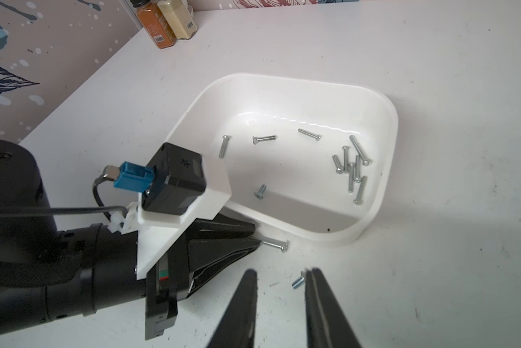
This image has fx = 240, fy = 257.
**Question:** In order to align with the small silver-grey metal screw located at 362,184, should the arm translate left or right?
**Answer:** It's right for the small silver-grey metal screw located at 362,184.

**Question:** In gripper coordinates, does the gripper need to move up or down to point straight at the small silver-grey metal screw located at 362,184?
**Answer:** In the gripper frame, the vertical direction toward the small silver-grey metal screw located at 362,184 is down.

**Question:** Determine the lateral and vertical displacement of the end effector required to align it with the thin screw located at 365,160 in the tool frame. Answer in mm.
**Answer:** Aligning the claw with the thin screw located at 365,160 in gripper coordinates takes 99 millimetres right and 53 millimetres down.

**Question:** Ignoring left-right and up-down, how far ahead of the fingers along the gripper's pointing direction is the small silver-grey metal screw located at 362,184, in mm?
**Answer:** 157 millimetres or so.

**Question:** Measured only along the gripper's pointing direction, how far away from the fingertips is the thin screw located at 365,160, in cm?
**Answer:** About 17.9 centimetres.

